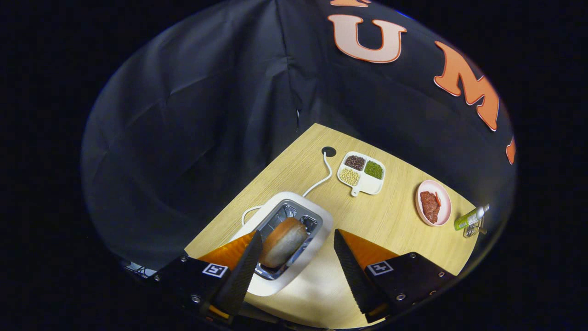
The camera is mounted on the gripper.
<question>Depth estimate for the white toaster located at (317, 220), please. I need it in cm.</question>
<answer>22.5 centimetres</answer>
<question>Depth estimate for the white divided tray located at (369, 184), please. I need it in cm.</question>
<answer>43.4 centimetres</answer>
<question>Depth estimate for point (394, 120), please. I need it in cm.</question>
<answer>52.6 centimetres</answer>
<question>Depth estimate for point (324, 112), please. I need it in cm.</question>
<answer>82.0 centimetres</answer>
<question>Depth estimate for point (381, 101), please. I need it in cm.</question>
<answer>51.1 centimetres</answer>
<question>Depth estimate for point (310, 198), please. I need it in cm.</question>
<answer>42.9 centimetres</answer>
